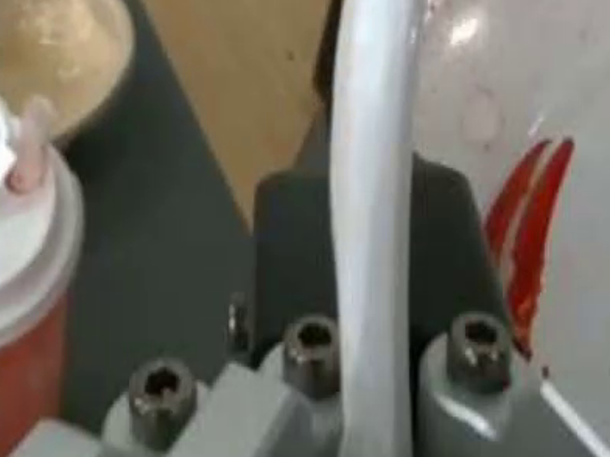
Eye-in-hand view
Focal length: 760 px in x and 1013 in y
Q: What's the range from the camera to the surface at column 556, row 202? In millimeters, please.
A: Somewhere near 182 millimeters.
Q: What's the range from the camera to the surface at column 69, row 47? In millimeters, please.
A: Somewhere near 569 millimeters.
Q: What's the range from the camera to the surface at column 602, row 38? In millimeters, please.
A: Somewhere near 180 millimeters.
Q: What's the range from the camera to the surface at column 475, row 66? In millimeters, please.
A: Somewhere near 174 millimeters.
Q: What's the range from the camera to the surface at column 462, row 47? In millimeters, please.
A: Somewhere near 173 millimeters.
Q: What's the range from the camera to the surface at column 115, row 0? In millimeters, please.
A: Somewhere near 572 millimeters.
